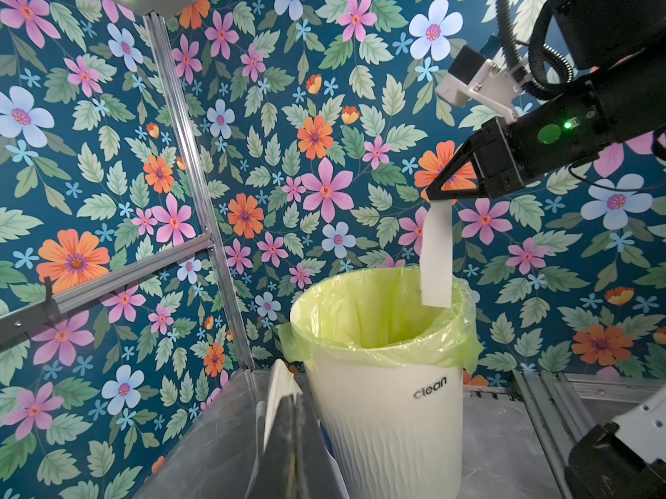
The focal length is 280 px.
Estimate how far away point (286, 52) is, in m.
0.63
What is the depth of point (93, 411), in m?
0.52
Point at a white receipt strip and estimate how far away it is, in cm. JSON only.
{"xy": [437, 254], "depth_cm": 35.2}
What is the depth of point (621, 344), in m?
0.56
